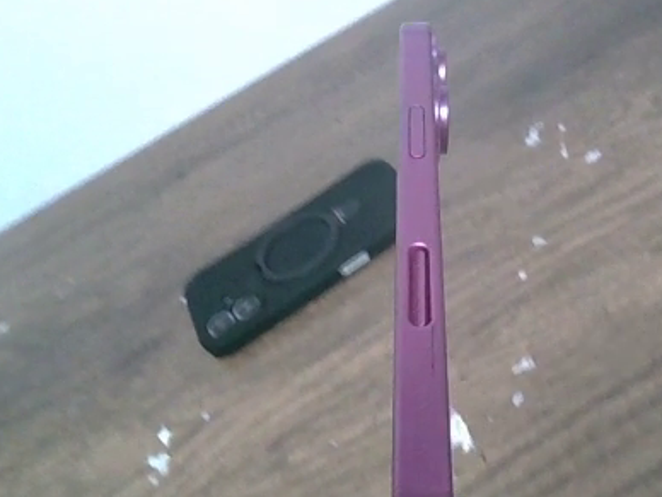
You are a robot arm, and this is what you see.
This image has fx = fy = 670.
1. distance camera the surface at <255, 251>
Reply in plain English.
The surface at <255, 251> has a depth from the camera of 42.4 cm.
2. distance camera the surface at <659, 65>
Reply in plain English.
The surface at <659, 65> has a depth from the camera of 38.0 cm.
3. distance camera the surface at <110, 149>
Reply in plain English.
The surface at <110, 149> has a depth from the camera of 65.2 cm.
4. distance camera the surface at <661, 460>
Reply in plain English.
The surface at <661, 460> has a depth from the camera of 22.6 cm.
5. distance camera the surface at <31, 84>
Reply in plain English.
The surface at <31, 84> has a depth from the camera of 60.7 cm.
6. distance camera the surface at <43, 268>
Reply in plain English.
The surface at <43, 268> has a depth from the camera of 57.6 cm.
7. Distance from the surface at <110, 149> to the surface at <31, 84>? Reply in plain English.
The surface at <31, 84> and the surface at <110, 149> sit about 8.1 cm from each other.
8. What's the depth of the surface at <200, 53> in this frame? Reply in plain English.
The estimated depth of the surface at <200, 53> from the camera is 61.9 cm.
